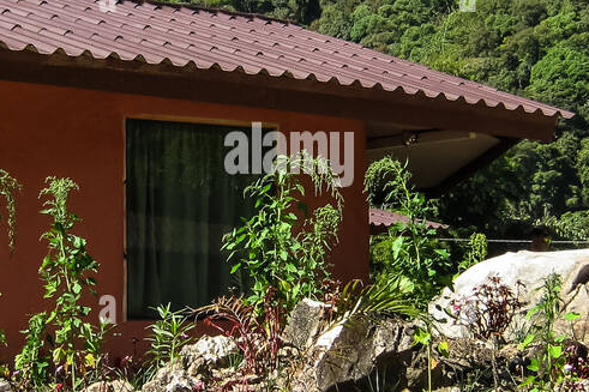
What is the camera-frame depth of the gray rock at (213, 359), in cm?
760.2
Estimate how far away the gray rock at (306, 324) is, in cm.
762.9
